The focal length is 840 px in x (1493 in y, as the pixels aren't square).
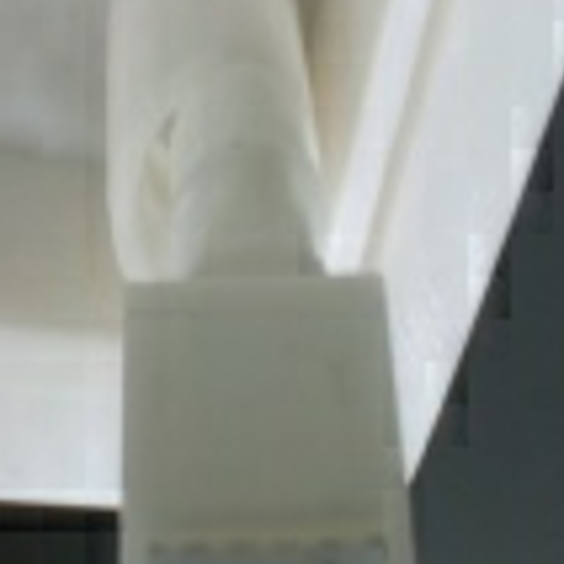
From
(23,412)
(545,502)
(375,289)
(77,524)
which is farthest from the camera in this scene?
(545,502)

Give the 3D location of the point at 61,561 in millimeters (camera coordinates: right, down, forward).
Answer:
(-56, 40, 209)

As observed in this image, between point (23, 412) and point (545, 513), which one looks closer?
point (23, 412)

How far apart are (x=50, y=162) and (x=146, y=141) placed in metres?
0.039

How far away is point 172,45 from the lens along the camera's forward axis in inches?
4.70

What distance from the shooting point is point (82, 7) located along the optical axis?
0.464ft

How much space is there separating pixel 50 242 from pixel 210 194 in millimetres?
60

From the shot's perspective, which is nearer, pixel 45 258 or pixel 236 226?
pixel 236 226

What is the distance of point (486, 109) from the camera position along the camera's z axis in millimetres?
131

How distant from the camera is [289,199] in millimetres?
94

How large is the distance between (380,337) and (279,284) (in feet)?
0.035

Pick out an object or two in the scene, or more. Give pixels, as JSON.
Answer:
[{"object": "held leg", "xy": [268, 502]}]

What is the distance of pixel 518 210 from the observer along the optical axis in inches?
7.21

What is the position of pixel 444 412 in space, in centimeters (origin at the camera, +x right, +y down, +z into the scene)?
(3.9, 1.8, 20.7)

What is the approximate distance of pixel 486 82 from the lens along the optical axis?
5.07 inches

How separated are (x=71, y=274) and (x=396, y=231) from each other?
5.5 centimetres

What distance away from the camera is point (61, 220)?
0.147 meters

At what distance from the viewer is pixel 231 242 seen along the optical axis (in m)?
0.090
